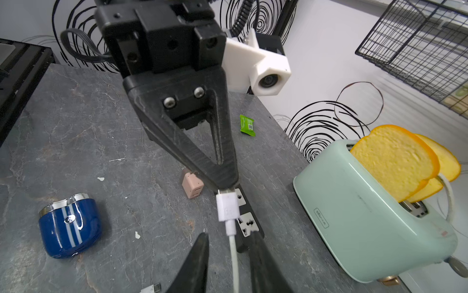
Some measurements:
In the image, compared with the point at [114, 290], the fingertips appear higher.
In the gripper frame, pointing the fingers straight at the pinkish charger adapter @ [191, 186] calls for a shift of 2.8 in to the left and 4.2 in down.
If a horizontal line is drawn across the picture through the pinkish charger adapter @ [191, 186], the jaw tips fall below it.
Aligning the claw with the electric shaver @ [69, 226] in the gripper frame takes 8.0 in to the left and 3.5 in down.
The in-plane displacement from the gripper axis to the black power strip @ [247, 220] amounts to 1.2 in to the right and 6.3 in down.
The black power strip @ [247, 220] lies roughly 8.7 in from the fingertips.
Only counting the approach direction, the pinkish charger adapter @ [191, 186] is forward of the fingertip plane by 6.8 in.
